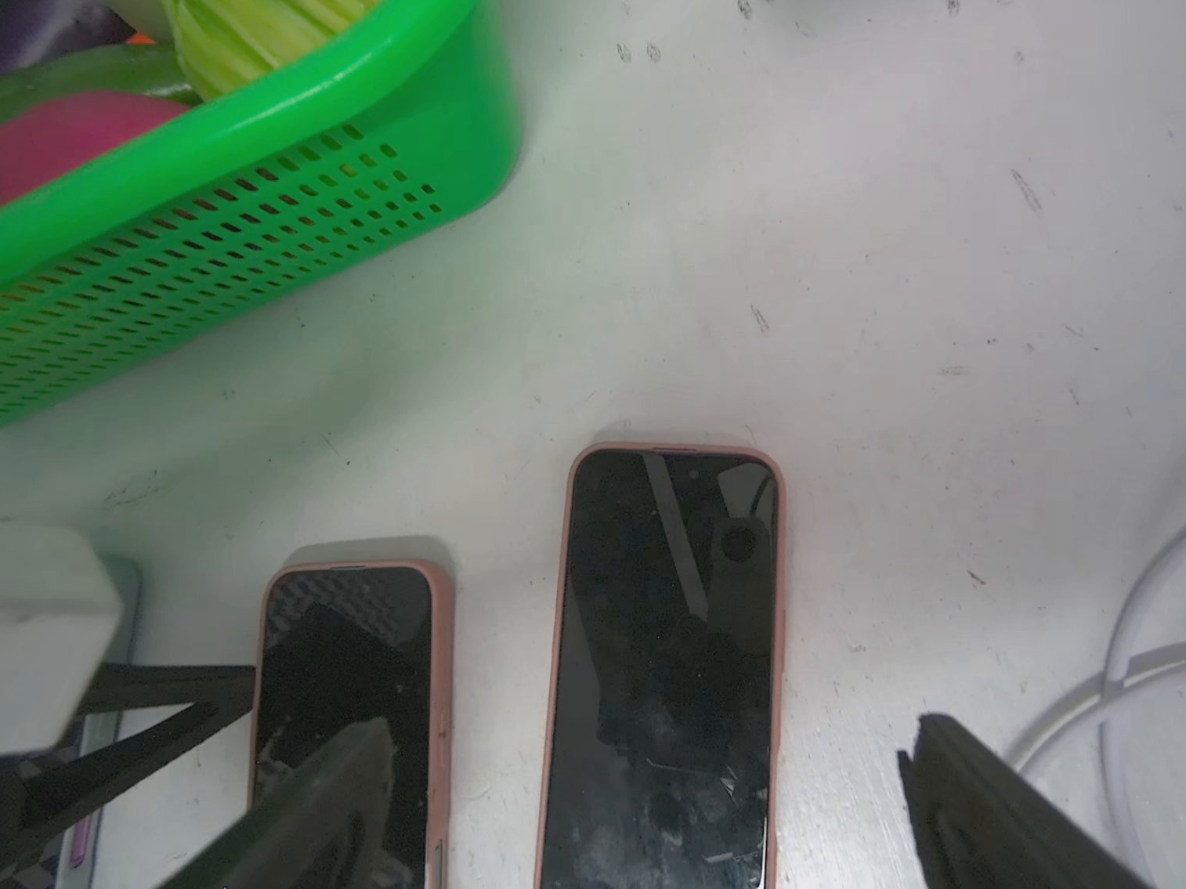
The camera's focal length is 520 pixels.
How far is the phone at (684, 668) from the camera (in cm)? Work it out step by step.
Real size ≈ 7.2 cm
Opposite edges: (554, 665), (781, 671)
Apparent size = √((781 - 554)² + (671 - 665)²) = 227 px
Distance = focal length × real size / apparent size = 520 × 7.2 / 227 = 16.5 cm
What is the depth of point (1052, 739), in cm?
15.1
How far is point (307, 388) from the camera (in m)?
0.219
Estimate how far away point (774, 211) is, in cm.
19.5
